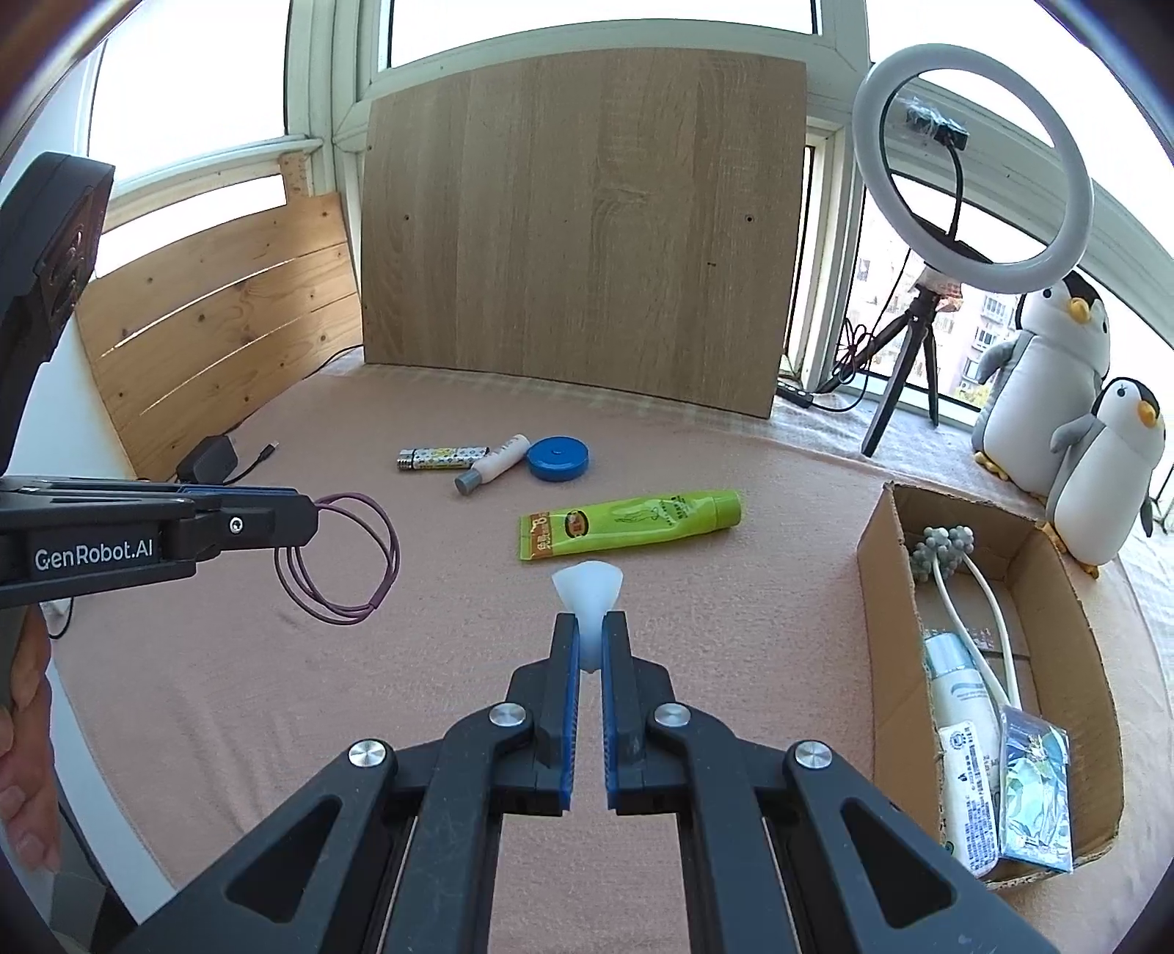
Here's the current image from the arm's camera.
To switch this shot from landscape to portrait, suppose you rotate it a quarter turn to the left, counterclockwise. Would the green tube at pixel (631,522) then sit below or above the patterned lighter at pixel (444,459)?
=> Above.
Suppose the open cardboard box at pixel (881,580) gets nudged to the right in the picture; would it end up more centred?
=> No.
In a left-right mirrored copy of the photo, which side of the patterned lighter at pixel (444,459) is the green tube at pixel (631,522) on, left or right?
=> Left.
